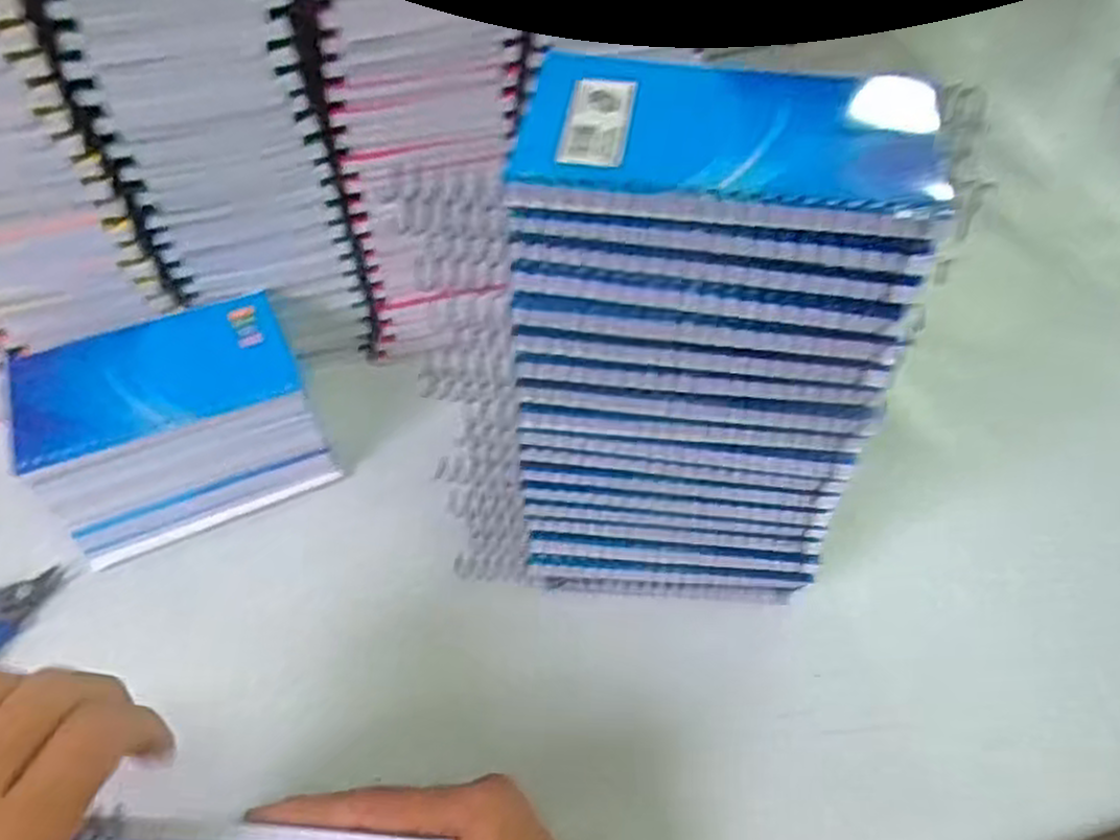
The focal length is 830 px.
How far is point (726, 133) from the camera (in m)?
0.259
